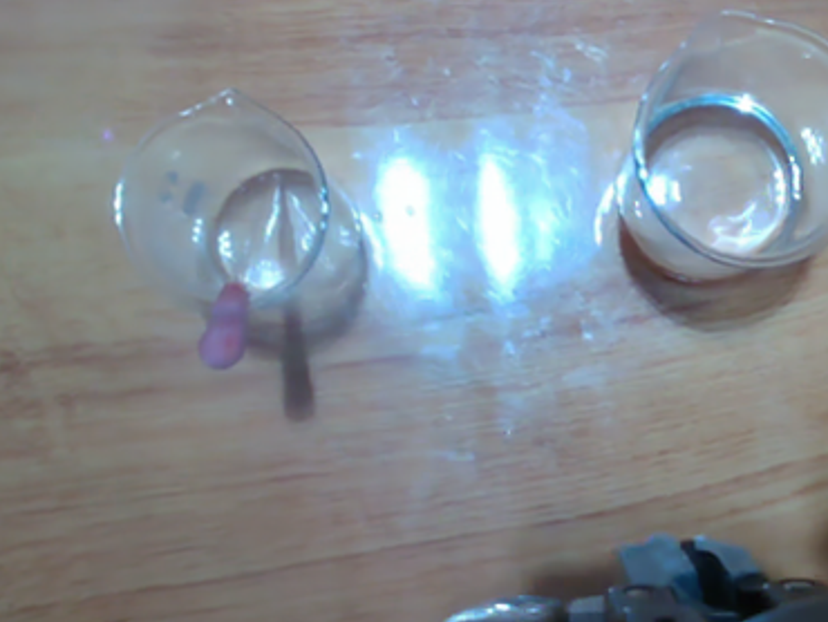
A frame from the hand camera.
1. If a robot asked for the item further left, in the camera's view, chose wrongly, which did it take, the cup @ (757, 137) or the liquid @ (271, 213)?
The cup.
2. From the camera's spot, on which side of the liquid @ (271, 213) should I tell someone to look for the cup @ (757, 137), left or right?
Right.
